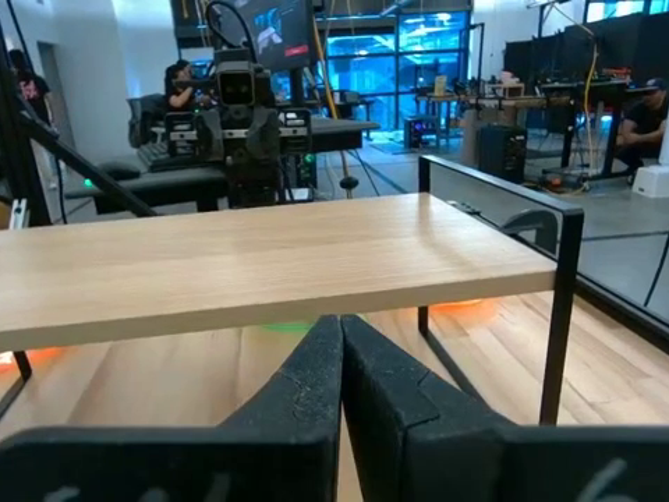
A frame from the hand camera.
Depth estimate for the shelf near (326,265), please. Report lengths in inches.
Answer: ~10.8 in.
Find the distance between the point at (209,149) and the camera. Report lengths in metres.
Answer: ~0.562 m.
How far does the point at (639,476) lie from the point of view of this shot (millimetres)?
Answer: ~36 mm.
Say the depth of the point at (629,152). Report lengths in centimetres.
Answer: ~395.3 cm.
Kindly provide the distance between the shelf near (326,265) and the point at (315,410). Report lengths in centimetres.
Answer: ~21.5 cm.
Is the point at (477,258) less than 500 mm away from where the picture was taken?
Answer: Yes.
